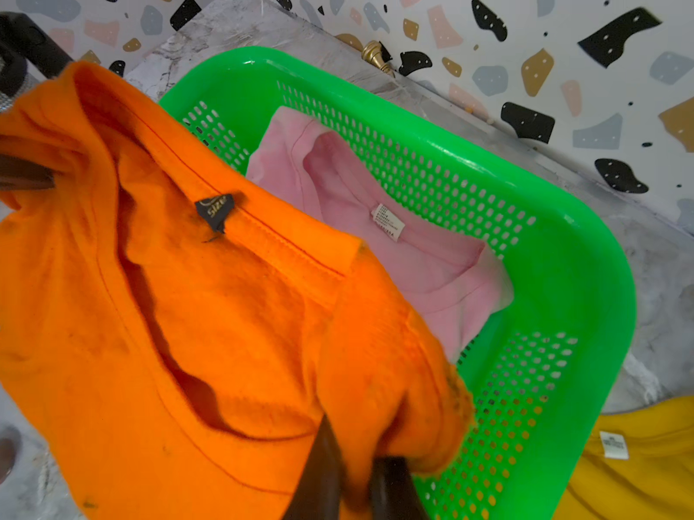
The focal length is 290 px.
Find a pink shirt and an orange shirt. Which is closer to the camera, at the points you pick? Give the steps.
Pink shirt: at (419, 261), depth ≈ 24.9 cm
Orange shirt: at (170, 338), depth ≈ 13.2 cm
Comparison: 13.2 < 24.9
Answer: orange shirt
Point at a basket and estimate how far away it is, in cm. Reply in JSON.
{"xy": [586, 287], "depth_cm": 17.6}
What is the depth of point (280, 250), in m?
0.111
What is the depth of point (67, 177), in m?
0.150
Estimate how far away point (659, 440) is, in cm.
21.1
